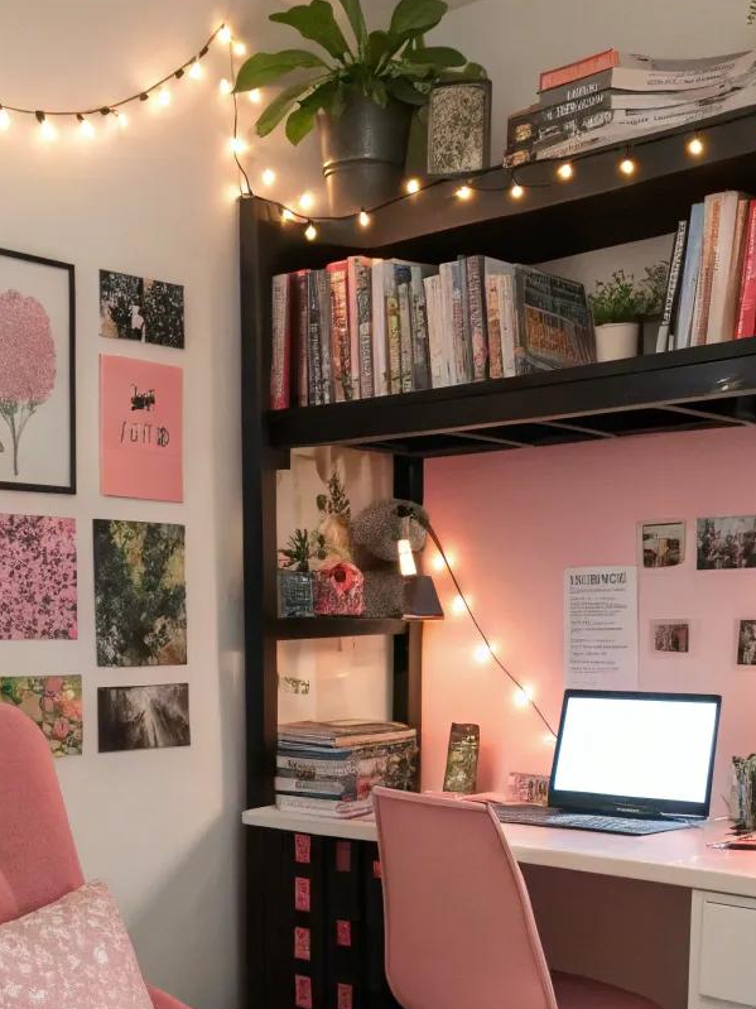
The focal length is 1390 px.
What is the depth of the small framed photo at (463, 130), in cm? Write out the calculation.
Edge pixels: (459, 82), (459, 179)
Physical size: about 20.0 cm
Size in the image = 179 - 82 = 97 px
Distance from the camera = focal length * physical size / size in the image = 1390 * 20.0 / 97 = 286.6 cm
